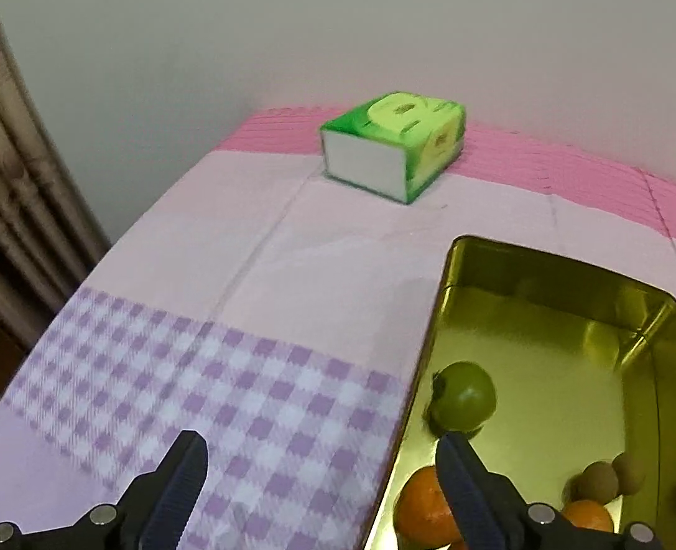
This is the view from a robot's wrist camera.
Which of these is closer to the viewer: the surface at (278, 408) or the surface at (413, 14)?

The surface at (278, 408)

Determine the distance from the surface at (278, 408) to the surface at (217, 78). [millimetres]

559 mm

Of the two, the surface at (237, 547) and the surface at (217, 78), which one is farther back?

The surface at (217, 78)

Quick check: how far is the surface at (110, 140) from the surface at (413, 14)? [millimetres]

693 mm

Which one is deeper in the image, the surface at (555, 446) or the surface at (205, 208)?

The surface at (205, 208)

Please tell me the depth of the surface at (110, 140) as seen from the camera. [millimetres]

733 mm

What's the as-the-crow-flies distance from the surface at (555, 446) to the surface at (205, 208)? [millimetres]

370 mm

